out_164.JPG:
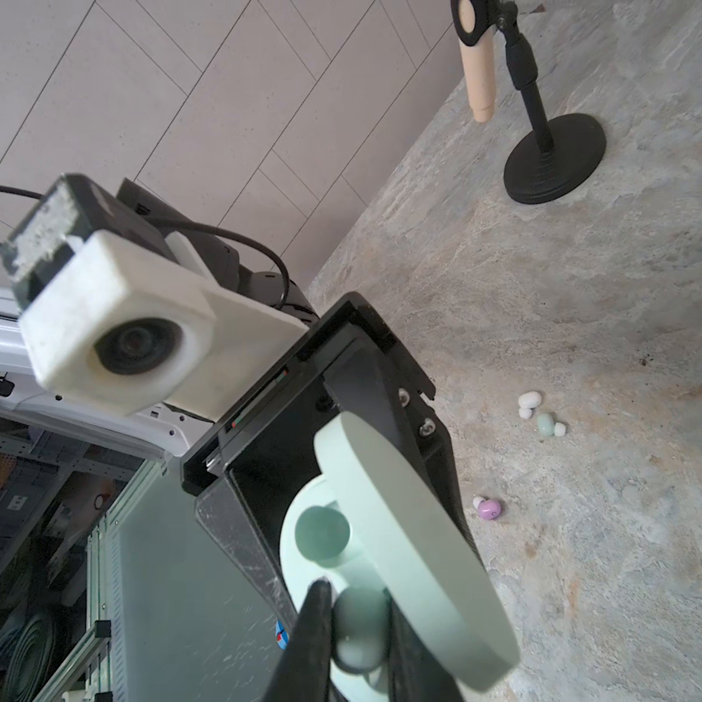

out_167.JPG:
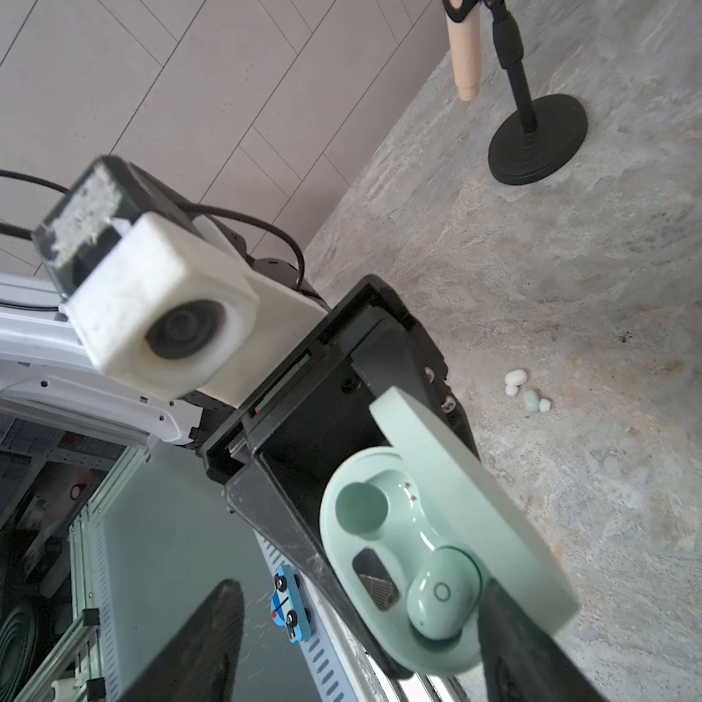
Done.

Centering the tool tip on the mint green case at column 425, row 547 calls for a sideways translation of 1.8 cm to the right.
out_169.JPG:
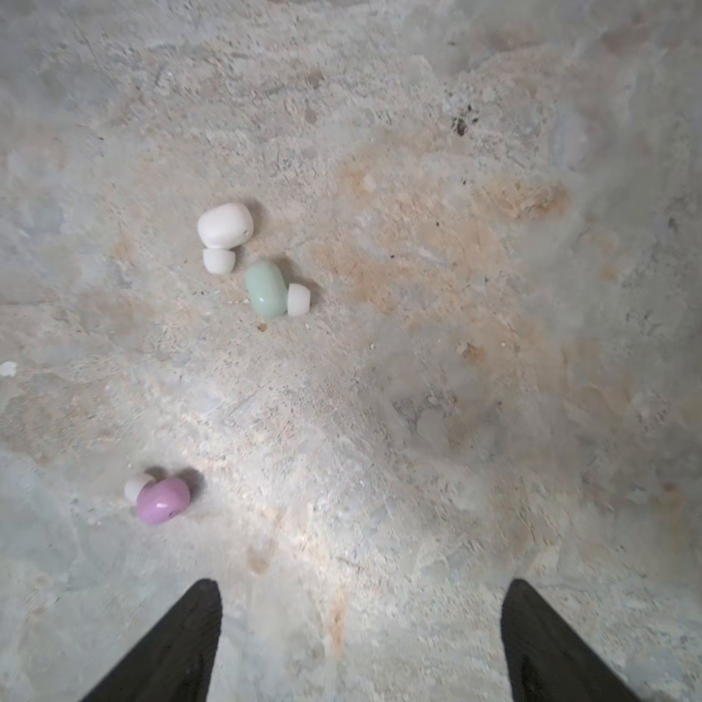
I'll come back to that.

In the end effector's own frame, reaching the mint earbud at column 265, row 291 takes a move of 3.6 cm to the left, 4.6 cm up and 8.6 cm forward.
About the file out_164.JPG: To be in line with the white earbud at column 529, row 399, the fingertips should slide 17.1 cm to the right.
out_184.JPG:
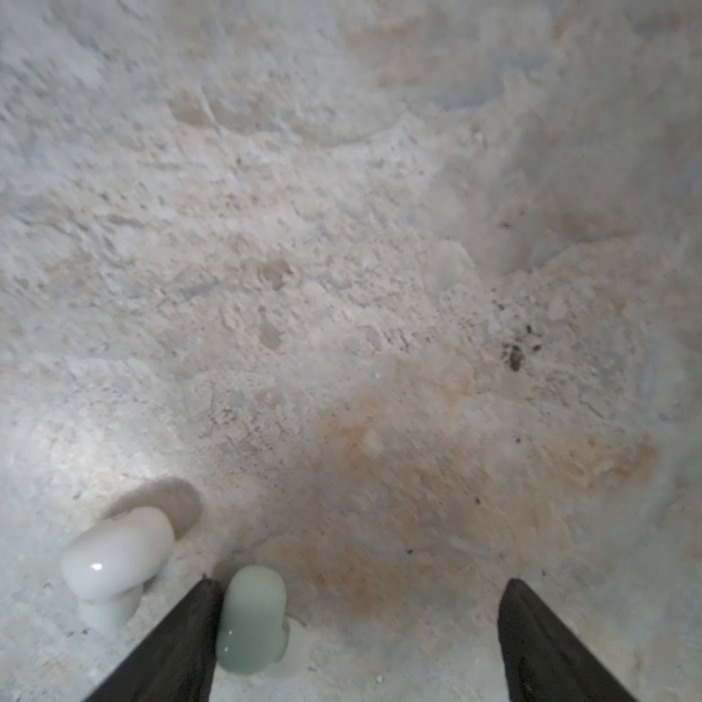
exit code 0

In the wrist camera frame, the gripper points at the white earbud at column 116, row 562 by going up.
